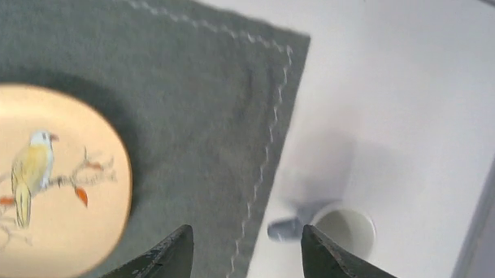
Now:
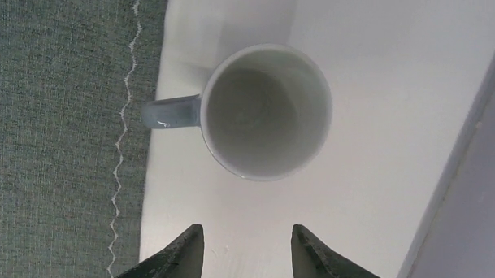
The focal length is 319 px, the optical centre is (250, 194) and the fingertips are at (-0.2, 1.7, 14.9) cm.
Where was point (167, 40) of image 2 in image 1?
[275, 184]
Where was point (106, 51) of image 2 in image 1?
[240, 189]
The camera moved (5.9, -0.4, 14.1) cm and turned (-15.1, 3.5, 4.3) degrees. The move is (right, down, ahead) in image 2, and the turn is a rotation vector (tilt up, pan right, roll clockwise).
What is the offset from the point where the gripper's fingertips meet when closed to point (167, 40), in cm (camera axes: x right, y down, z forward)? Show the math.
In image 1: (275, 184)
Lens distortion: small
Corrected for the turn = (275, 184) rotated by (15.1, -3.5, -4.3) degrees = (252, 96)
Shift in x = 252 - 167 = 85 px
Pixels from centre = 252 - 250 = 2 px
Depth = (focal length * move right - pixels from centre * move ahead) / shift = (319 * 5.9 - 2 * 14.1) / 85 = (1882.1 - 28.2) / 85 = 1853.9 / 85 = 21.8 cm
Right of the camera = (x - centre x) * depth / focal length = (167 - 250) * 21.8 / 319 = -5.7 cm
Down from the camera = (y - centre y) * depth / focal length = (40 - 194) * 21.8 / 319 = -10.5 cm
Offset = (right, down, depth) - fingertips = (-5.7, -10.5, 21.8) - (-0.2, 1.7, 14.9) = (-5.5, -12.2, 6.9) cm
If I closed now, would that point be between the fingertips? no
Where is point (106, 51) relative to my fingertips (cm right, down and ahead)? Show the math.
In image 1: (240, 189)
Lens distortion: small
Corrected for the turn = (240, 189) rotated by (15.1, -3.5, -4.3) degrees = (216, 104)
Shift in x = 216 - 106 = 110 px
Pixels from centre = 216 - 250 = -34 px
Depth = (focal length * move right - pixels from centre * move ahead) / shift = (319 * 5.9 - (-34) * 14.1) / 110 = (1882.1 - (-479.4)) / 110 = 2361.5 / 110 = 21.5 cm
Right of the camera: about -9.9 cm
Down from the camera: about -9.7 cm
Offset = (right, down, depth) - fingertips = (-9.9, -9.7, 21.5) - (-0.2, 1.7, 14.9) = (-9.7, -11.4, 6.6) cm
If I closed now, would that point be between the fingertips? no
